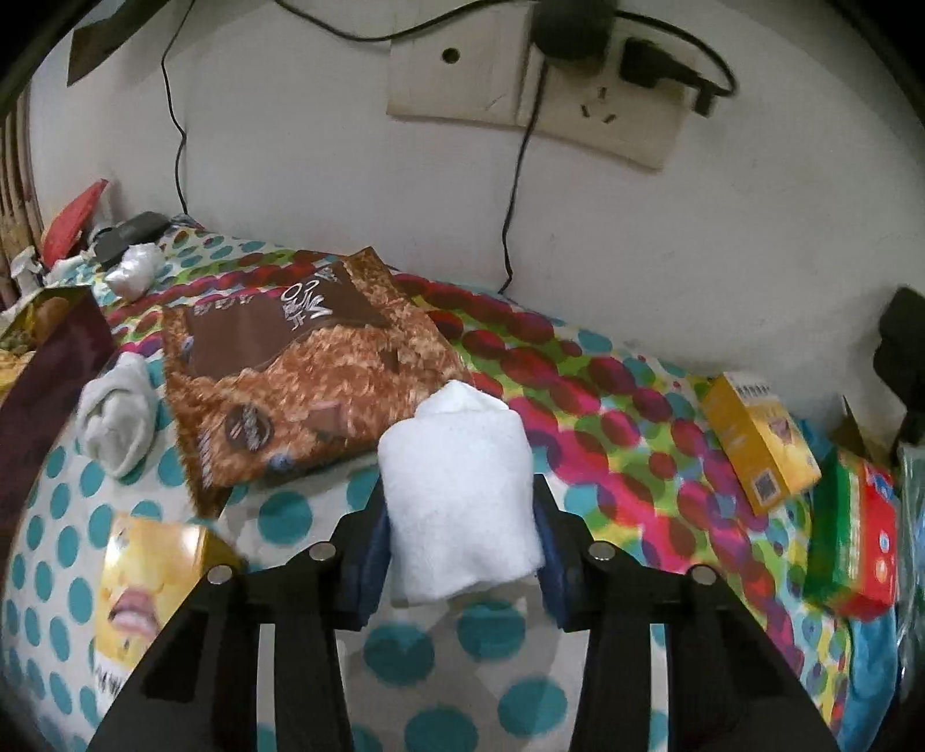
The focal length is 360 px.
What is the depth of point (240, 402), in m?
0.118
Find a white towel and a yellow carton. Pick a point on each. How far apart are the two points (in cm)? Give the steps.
White towel: pixel (457, 465), depth ≈ 9.9 cm
Yellow carton: pixel (762, 442), depth ≈ 13.8 cm
Offset across the image ≈ 16.3 cm
Depth offset = 13.8 - 9.9 = 3.9 cm
Total distance = √(offset across the image² + depth offset²) = √(16.3² + 3.9²) = 16.8 cm
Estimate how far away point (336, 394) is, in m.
0.131
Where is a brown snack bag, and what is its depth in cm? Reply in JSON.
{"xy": [290, 382], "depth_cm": 13.1}
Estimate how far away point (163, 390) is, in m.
0.156
